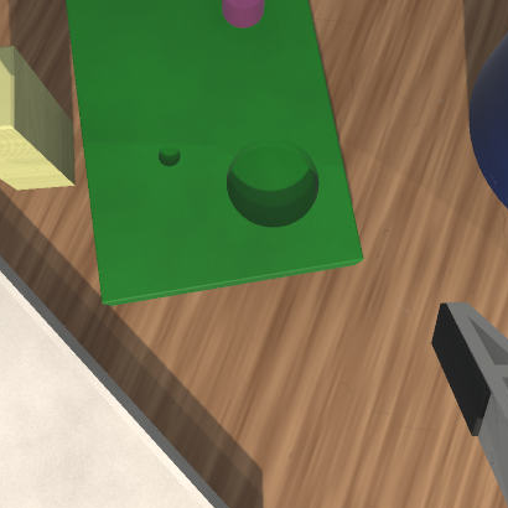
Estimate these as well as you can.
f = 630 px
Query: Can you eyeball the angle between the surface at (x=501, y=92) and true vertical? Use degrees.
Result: 1°
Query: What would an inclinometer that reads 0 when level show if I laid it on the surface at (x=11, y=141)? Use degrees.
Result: 90°
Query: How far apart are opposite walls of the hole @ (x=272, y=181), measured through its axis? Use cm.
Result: 3.6 cm
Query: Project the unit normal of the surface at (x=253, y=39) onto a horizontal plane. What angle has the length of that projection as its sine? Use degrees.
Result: 0°
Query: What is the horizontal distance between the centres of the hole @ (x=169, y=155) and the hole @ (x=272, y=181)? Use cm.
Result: 4.2 cm
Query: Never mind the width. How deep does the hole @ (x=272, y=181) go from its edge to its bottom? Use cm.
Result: 1.2 cm
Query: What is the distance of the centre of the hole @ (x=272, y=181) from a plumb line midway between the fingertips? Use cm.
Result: 5.9 cm
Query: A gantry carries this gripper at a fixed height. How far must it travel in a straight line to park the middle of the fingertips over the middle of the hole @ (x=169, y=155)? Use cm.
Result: 7.0 cm
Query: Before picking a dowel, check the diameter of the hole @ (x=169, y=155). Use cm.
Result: 0.9 cm
